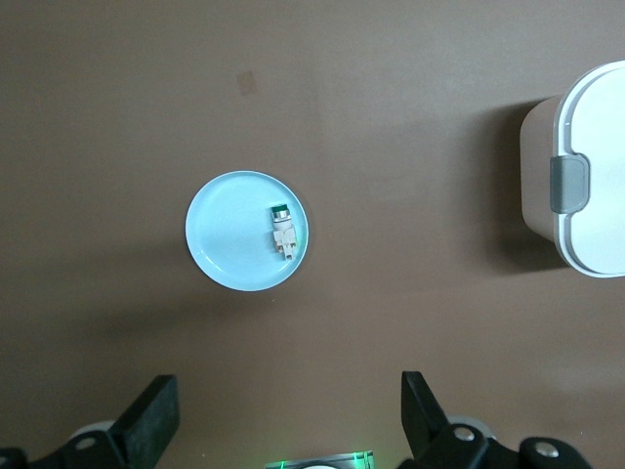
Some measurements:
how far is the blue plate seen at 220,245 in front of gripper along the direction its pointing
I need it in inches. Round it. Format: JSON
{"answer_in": 17}
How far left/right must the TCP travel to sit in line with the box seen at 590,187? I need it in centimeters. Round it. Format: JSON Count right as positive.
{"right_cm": 31}
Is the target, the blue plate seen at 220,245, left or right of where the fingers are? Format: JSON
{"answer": "left"}
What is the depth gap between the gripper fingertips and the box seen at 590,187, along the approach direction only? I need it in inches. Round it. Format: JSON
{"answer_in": 10}
